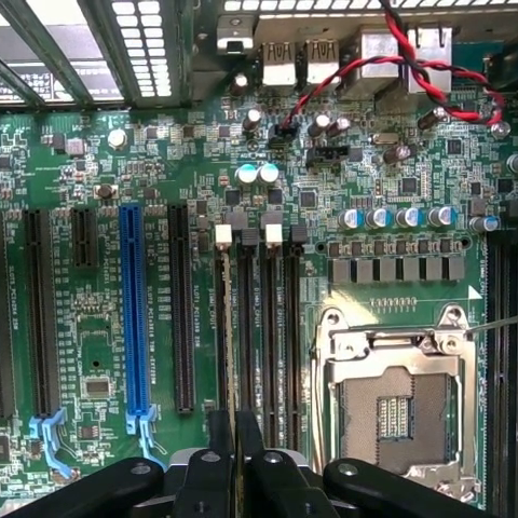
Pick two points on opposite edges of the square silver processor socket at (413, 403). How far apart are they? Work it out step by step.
True size ~ 7.6 cm
Edge pixels: (314, 405), (476, 402)
Size in the image = sqrt((476 - 314)**2 + (405 - 402)**2) = 162 px
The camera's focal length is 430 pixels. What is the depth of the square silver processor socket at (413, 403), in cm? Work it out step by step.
Depth = focal length * true size / size in the image = 430 * 7.6 / 162 = 20.2 cm
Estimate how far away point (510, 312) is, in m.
0.193
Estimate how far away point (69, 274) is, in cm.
18.9
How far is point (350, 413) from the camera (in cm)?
19.2
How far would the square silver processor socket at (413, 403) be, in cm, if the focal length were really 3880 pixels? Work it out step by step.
Depth = focal length * true size / size in the image = 3880 * 7.6 / 162 = 182.0 cm
